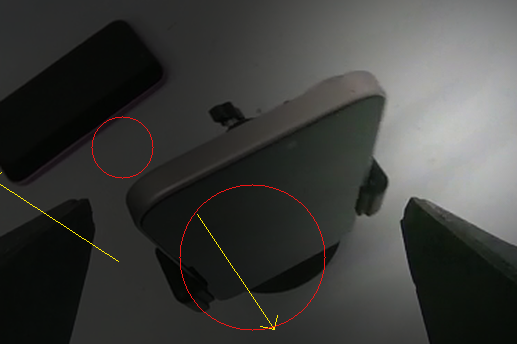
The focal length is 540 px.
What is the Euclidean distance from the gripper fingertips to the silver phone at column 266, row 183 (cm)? 0.9cm
